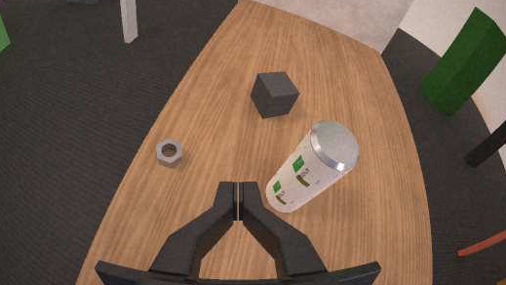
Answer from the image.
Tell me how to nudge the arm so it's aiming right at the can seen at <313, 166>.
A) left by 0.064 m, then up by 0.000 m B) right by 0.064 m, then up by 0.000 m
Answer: B
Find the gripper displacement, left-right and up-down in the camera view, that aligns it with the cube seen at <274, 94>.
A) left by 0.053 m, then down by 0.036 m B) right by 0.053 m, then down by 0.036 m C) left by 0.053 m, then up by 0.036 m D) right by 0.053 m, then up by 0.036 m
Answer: D
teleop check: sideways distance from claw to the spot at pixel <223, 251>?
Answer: left by 0.016 m
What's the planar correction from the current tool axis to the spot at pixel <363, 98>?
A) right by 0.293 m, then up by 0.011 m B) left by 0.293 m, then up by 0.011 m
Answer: A
